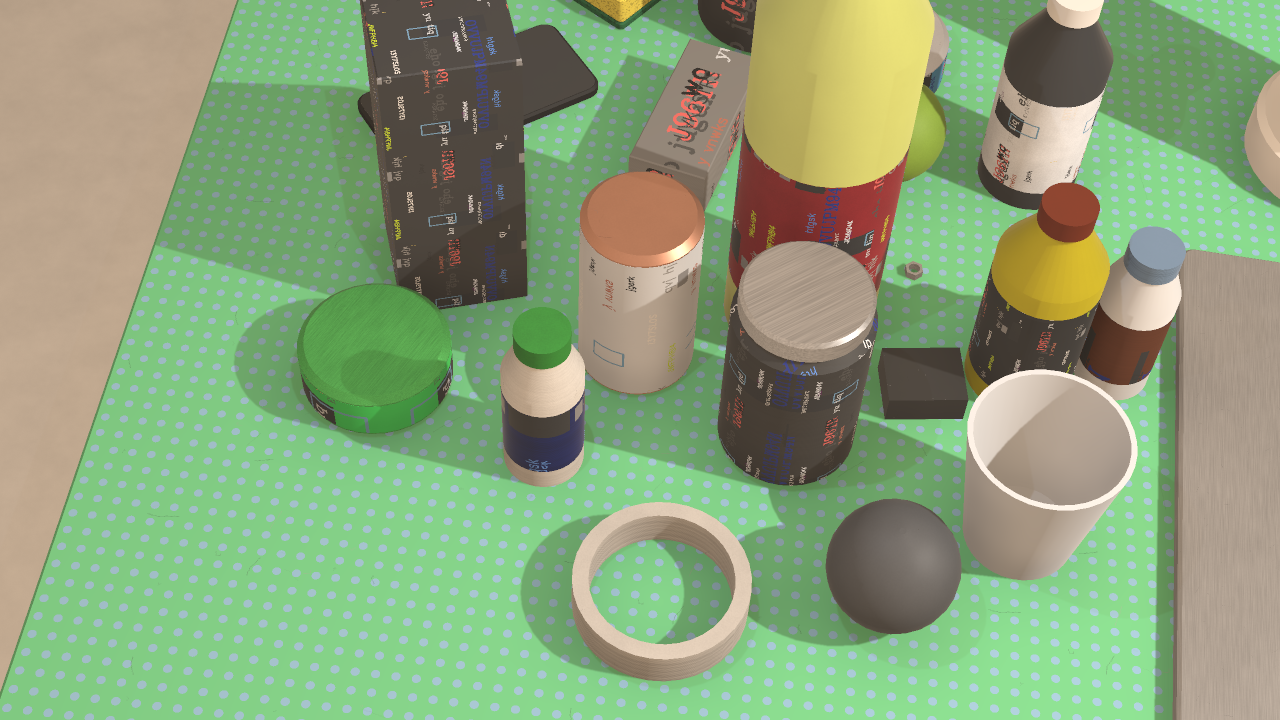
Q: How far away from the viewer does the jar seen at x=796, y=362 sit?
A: I'd estimate 96.8 cm.
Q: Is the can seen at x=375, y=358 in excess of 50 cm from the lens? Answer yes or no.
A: Yes.
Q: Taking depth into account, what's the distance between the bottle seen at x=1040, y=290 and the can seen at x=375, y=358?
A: Estimated: 36.0 cm.
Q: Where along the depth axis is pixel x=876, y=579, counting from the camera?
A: Somewhere near 95.8 cm.
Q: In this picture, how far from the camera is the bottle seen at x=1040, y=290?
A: That's 100.9 cm.
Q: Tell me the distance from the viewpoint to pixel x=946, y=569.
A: Approximately 96.4 cm.
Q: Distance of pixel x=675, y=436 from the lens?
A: The camera is 107.5 cm from pixel x=675, y=436.
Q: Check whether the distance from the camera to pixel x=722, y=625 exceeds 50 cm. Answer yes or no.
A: Yes.
